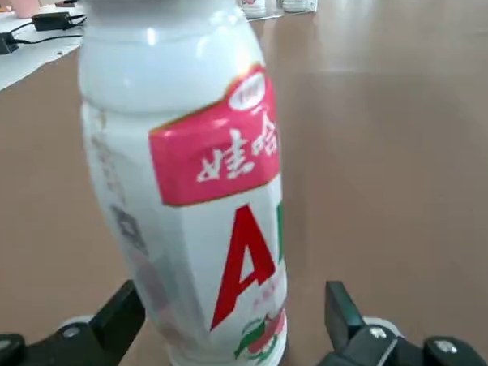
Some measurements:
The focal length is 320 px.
Report the horizontal and vertical correction that brings the gripper in line with the drink bottle at pixel (187, 187). Answer: 6 millimeters to the left and 60 millimeters up in the gripper's own frame.
